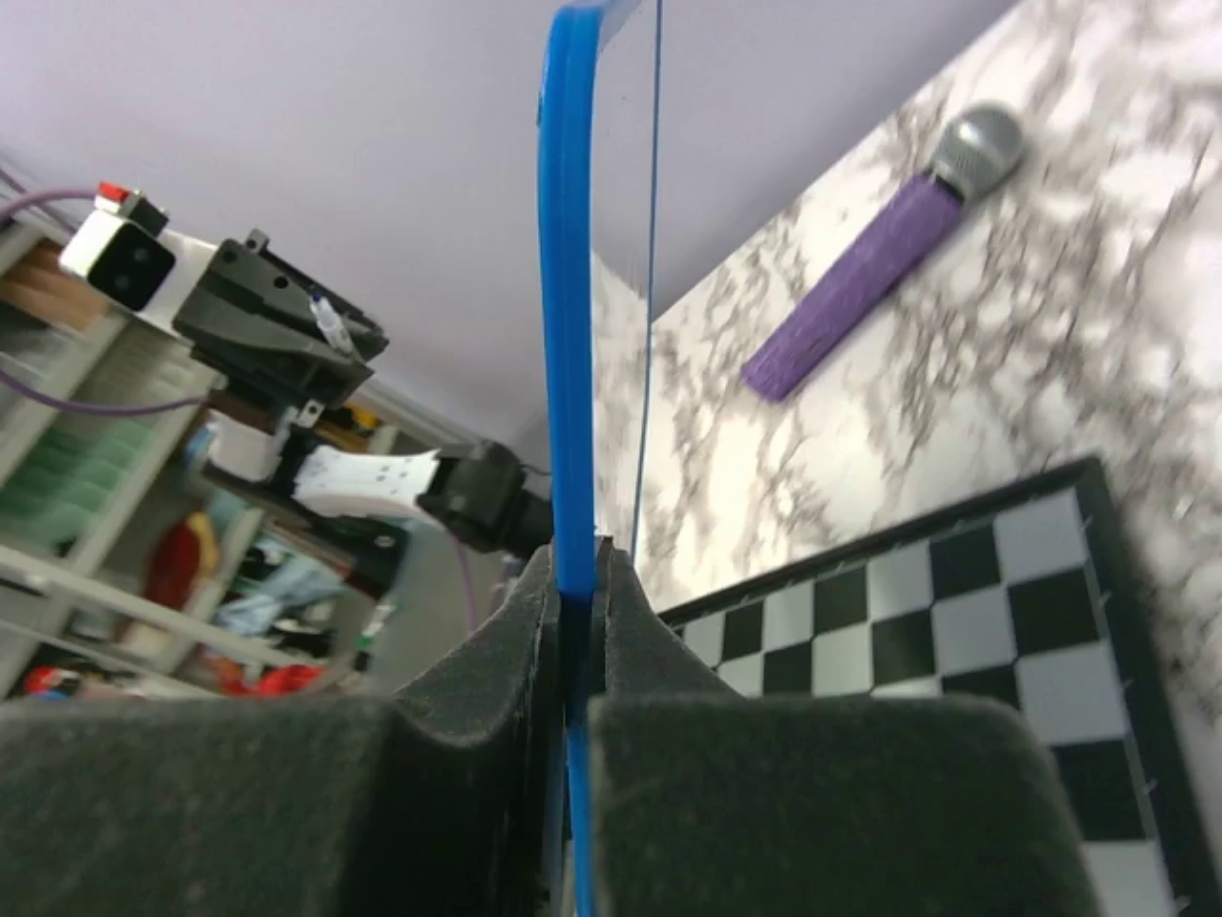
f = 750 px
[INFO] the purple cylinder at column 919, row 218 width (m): 0.04
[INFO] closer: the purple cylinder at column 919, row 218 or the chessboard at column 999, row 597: chessboard
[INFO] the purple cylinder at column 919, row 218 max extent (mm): 183
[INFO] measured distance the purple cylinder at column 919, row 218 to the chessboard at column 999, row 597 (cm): 27
